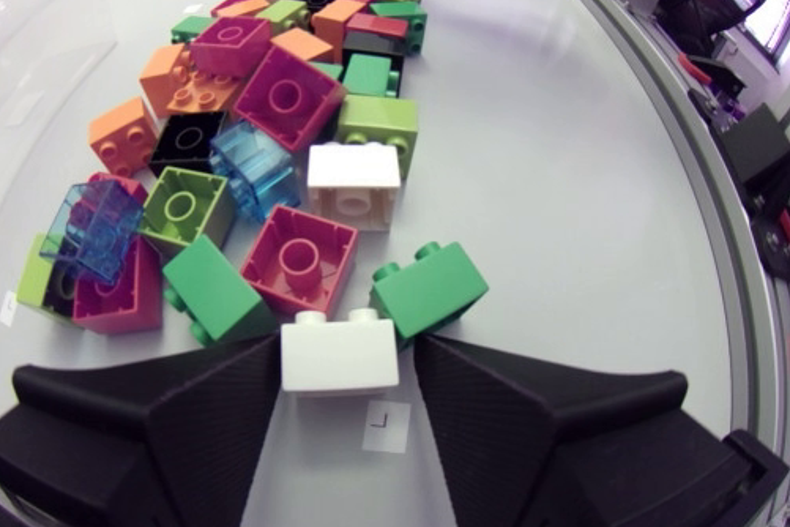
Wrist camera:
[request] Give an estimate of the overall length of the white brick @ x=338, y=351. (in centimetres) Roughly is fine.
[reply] 3 centimetres
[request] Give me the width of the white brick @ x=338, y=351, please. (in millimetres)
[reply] 20 millimetres
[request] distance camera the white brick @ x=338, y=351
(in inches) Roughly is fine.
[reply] 4 inches
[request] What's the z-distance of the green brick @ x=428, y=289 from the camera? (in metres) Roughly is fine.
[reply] 0.10 metres
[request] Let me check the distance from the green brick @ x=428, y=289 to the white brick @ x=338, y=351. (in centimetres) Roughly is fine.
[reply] 3 centimetres
